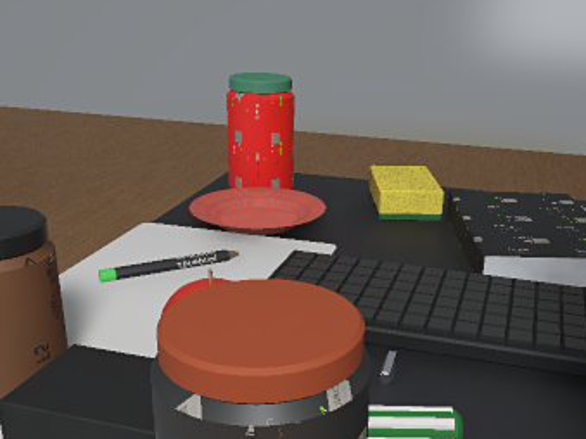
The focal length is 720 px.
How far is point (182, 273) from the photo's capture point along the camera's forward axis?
63.7cm

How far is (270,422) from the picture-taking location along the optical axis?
0.249 m

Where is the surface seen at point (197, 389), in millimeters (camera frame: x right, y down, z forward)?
(-33, 60, 254)

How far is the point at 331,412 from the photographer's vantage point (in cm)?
25.6

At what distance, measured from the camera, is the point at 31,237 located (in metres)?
0.429

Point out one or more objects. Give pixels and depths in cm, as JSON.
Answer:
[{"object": "sponge", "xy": [405, 194], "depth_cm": 77.0}, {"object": "pencil", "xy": [166, 265], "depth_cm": 63.6}]

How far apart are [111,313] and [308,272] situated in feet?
0.519

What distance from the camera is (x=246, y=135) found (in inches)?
32.64

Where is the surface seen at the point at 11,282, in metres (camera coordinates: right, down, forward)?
(-0.159, 0.036, 0.423)

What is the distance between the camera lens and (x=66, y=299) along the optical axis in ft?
1.924

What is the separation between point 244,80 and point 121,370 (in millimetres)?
462

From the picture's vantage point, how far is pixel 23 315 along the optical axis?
43.2cm

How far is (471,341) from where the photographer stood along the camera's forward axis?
489mm
